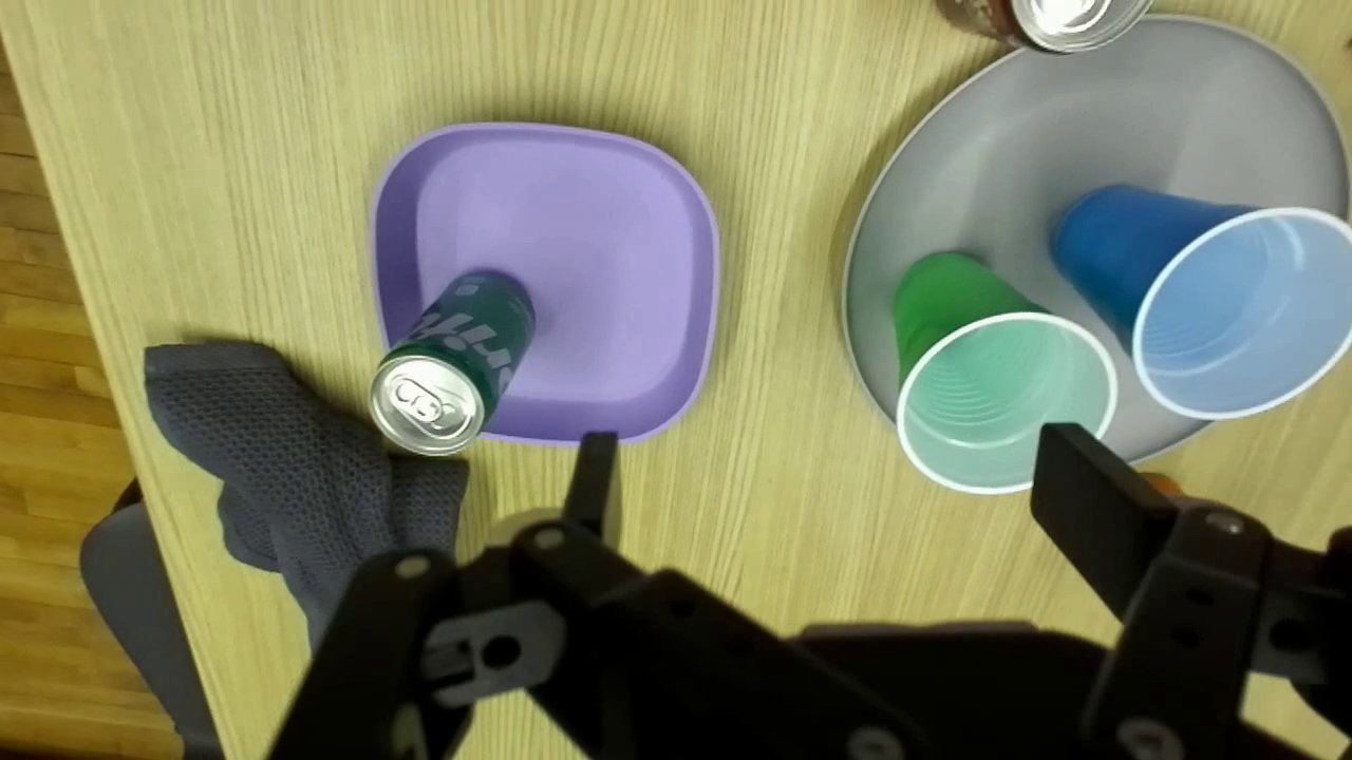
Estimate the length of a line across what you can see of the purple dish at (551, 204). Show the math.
Real size: about 18.4 cm
Edge pixels: (546, 125), (546, 443)
Size in pixels = 443 - 125 = 318 px
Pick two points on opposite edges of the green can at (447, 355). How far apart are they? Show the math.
Real size: about 5.1 cm
Edge pixels: (411, 330), (502, 394)
Size in pixels = sqrt((502 - 411)^2 + (394 - 330)^2) = 111 px
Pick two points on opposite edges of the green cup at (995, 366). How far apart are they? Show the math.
Real size: about 9.2 cm
Edge pixels: (927, 476), (1035, 304)
Size in pixels = sqrt((1035 - 927)^2 + (476 - 304)^2) = 203 px
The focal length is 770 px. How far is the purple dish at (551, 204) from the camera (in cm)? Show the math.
Distance from the camera = focal length * real size / size in pixels = 770 * 18.4 / 318 = 44.6 cm
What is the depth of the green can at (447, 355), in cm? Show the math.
Distance from the camera = focal length * real size / size in pixels = 770 * 5.1 / 111 = 35.4 cm
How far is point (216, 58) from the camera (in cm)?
39.1
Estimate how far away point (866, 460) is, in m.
0.488
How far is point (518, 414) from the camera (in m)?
0.471
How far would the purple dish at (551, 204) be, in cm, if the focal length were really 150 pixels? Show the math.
Distance from the camera = focal length * real size / size in pixels = 150 * 18.4 / 318 = 8.7 cm
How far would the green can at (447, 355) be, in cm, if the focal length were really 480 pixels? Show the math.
Distance from the camera = focal length * real size / size in pixels = 480 * 5.1 / 111 = 22.1 cm
